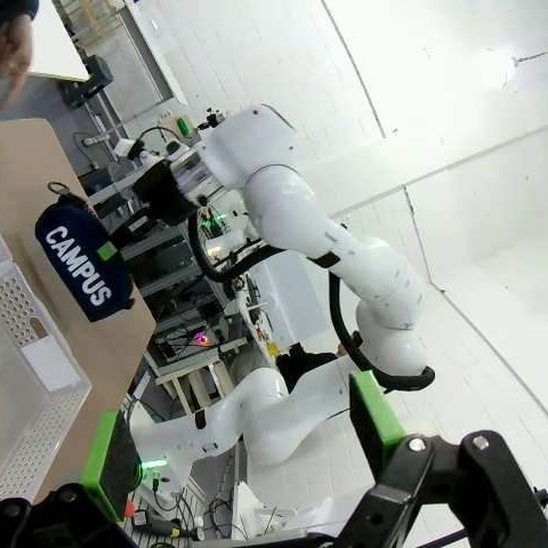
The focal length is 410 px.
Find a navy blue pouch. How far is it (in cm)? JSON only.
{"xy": [77, 242], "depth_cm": 63.0}
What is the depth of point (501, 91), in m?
2.86
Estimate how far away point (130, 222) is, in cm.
60.4
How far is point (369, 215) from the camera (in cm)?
348.7
